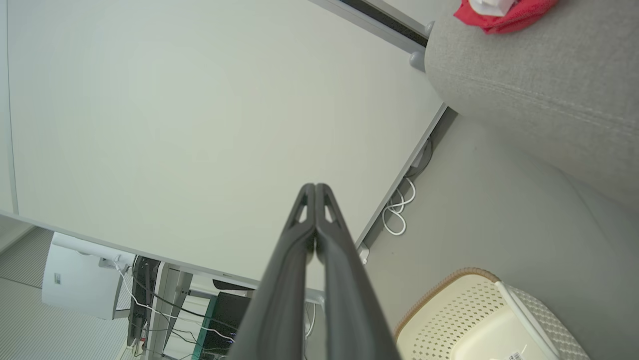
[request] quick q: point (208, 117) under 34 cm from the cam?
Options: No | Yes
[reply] No
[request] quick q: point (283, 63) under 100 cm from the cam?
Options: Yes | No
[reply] Yes
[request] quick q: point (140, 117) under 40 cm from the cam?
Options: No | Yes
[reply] No
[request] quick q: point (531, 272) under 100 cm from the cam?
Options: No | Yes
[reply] Yes
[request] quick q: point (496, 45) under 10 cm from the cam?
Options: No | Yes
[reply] No
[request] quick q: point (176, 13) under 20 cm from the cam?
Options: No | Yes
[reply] No
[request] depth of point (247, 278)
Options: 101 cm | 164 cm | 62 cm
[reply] 101 cm
